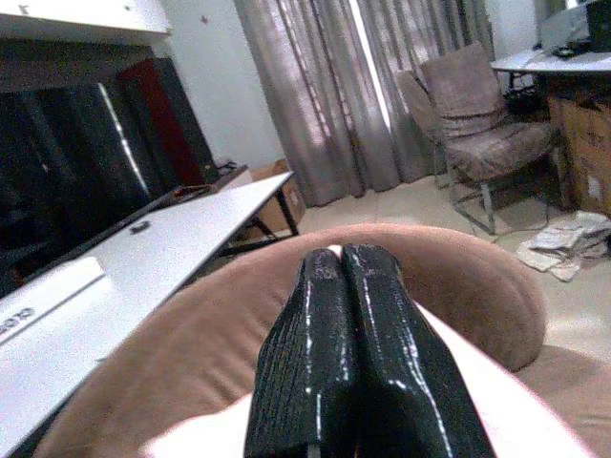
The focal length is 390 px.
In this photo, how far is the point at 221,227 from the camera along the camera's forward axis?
100.3cm

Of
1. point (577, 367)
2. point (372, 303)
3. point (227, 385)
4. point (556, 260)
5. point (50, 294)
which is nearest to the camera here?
point (372, 303)

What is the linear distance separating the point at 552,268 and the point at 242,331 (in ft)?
4.205

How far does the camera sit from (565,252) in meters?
1.421

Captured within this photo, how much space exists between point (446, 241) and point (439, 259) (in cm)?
3.6

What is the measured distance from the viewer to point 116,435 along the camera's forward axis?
45.7 centimetres

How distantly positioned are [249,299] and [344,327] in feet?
1.970

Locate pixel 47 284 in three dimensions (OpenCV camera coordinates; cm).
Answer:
(-59.8, 13.1, 89.7)

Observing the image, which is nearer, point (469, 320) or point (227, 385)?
point (227, 385)

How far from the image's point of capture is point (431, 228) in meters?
0.741

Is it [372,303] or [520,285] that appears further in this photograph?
[520,285]

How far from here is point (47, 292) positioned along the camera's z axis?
34.68 inches

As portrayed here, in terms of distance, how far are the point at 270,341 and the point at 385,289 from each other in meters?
0.023

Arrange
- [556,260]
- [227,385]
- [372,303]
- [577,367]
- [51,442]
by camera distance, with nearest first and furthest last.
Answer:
[372,303] → [51,442] → [227,385] → [577,367] → [556,260]

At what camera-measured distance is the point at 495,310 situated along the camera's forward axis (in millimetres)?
674

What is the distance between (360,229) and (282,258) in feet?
0.543

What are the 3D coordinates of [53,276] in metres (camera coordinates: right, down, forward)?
(-0.610, 0.116, 0.938)

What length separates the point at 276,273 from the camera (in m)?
0.690

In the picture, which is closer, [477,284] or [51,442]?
[51,442]

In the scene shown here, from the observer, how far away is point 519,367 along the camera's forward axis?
698mm

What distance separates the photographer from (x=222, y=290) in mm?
650

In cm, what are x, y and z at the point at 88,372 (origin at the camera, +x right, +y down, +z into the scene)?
(-31.5, 20.8, 56.1)

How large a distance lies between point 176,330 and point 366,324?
57.2cm
